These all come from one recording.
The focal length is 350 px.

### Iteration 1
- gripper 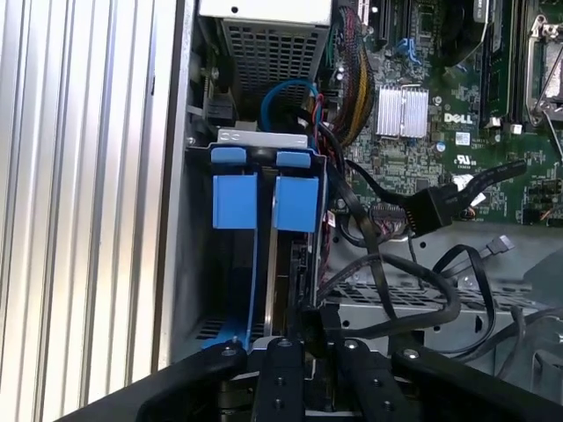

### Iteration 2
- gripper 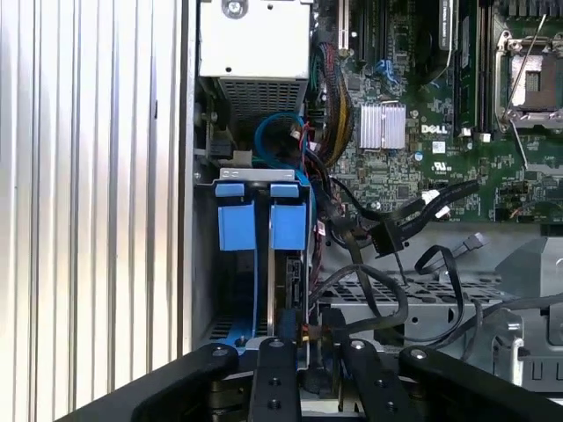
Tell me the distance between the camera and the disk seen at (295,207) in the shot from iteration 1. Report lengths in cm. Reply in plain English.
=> From where the picture was taken, the disk seen at (295,207) in the shot from iteration 1 is about 16.9 cm away.
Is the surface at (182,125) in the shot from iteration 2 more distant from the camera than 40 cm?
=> No
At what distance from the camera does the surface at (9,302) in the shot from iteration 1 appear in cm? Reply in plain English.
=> The distance from the camera to the surface at (9,302) in the shot from iteration 1 is 31.5 cm.
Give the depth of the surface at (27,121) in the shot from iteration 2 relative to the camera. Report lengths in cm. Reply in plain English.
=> The camera sees the surface at (27,121) in the shot from iteration 2 at a depth of 35.1 cm.
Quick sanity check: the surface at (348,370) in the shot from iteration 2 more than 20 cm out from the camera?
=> No
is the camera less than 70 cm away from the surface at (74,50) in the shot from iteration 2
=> Yes
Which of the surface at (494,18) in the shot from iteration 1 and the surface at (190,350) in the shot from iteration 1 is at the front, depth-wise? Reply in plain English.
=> Between the surface at (494,18) in the shot from iteration 1 and the surface at (190,350) in the shot from iteration 1, the one closer to the camera is the surface at (190,350) in the shot from iteration 1.
